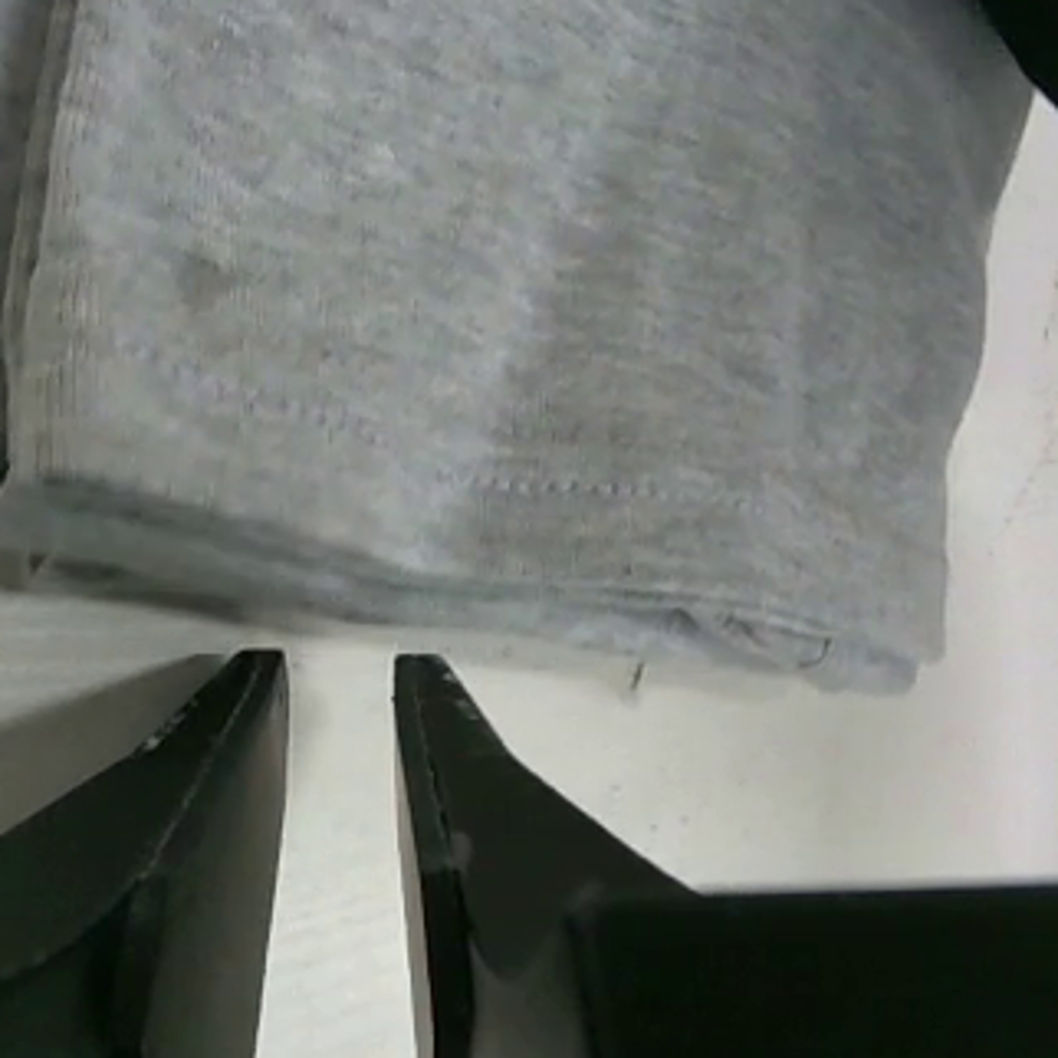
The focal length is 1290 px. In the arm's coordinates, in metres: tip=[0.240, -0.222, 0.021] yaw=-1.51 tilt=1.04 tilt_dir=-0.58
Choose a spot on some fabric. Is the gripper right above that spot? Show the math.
Fabric: at (487, 129)
Where the gripper would land: (286, 673)
Error right in the picture ≈ 0.019 m
Error up in the picture ≈ 0.064 m
Picture right, in the arm's axes = (cos(yaw), sin(yaw)) = (cos(-1.51), sin(-1.51)) = (0.061, -0.998)
Picture up, in the arm's axes = (-sin(yaw), cos(yaw)) = (0.998, 0.061)
Move = error right * picture right + error up * picture up = 0.019 * (0.061, -0.998) + 0.064 * (0.998, 0.061) = (0.065, -0.015) m
Goal = tip + move = (0.240, -0.222) + (0.065, -0.015) = (0.305, -0.237) m
Length of the move = sqrt(0.065^2 + (-0.015)^2) = 0.067 m
Lined up (within 0.02 m)? 0.067 >= 0.02, so no
